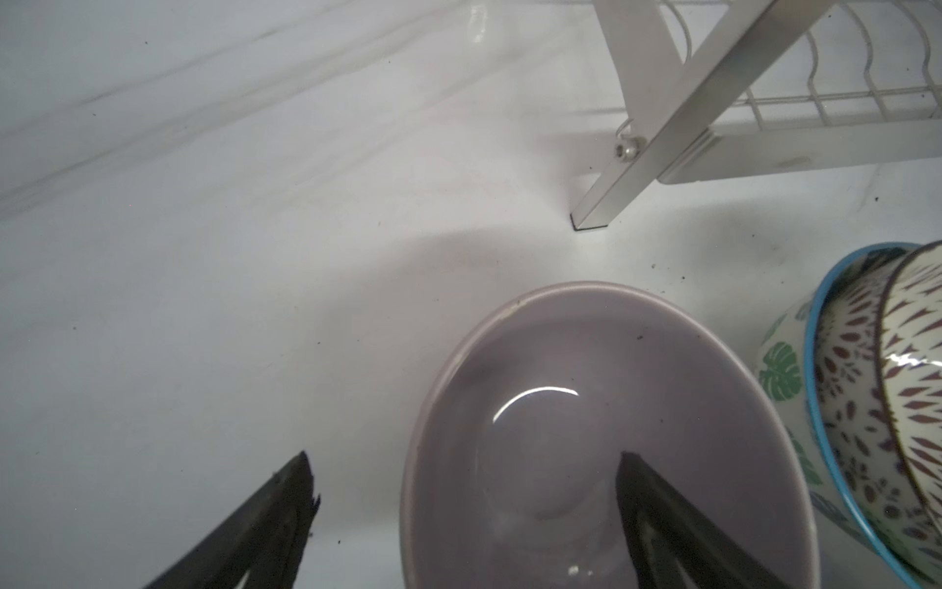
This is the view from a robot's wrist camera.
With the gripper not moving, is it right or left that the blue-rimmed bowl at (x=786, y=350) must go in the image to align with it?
Left.

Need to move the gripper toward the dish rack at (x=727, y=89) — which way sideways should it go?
Right.

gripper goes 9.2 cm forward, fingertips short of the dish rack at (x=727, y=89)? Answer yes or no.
No.

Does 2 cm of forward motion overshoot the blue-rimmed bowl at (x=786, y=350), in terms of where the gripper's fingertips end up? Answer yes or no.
No.

